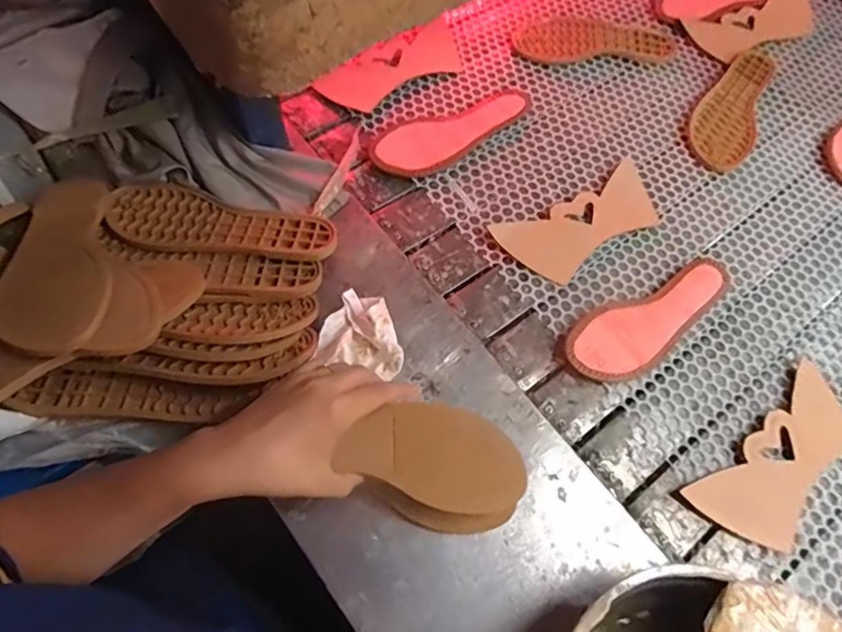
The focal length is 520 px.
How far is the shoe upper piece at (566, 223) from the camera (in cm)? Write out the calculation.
Edge pixels: (500, 247), (641, 179)
Physical size: about 18.2 cm
Apparent size = sqrt((641 - 500)^2 + (247 - 179)^2) = 157 px
Distance = focal length * physical size / apparent size = 520 * 18.2 / 157 = 60.3 cm
